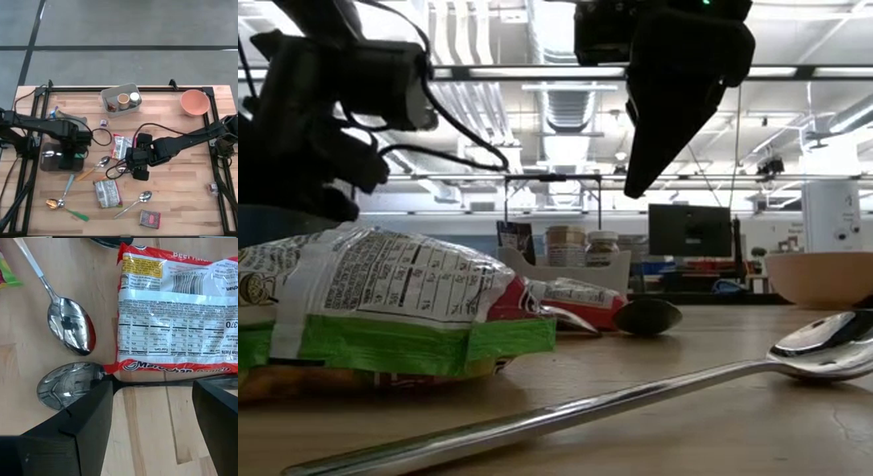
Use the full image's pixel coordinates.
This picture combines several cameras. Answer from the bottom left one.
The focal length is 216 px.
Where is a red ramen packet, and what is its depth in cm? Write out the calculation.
Position in the image: (181, 310)
Opposite edges: (175, 372), (183, 254)
Size in pixels = √((183 - 175)² + (372 - 254)²) = 118 px
Physical size ≈ 10.5 cm
Distance from the camera = focal length · physical size / size in pixels = 216 · 10.5 / 118 = 19.2 cm
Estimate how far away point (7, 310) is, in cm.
18.7
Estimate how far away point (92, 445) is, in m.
0.073
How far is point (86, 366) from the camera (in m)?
0.180
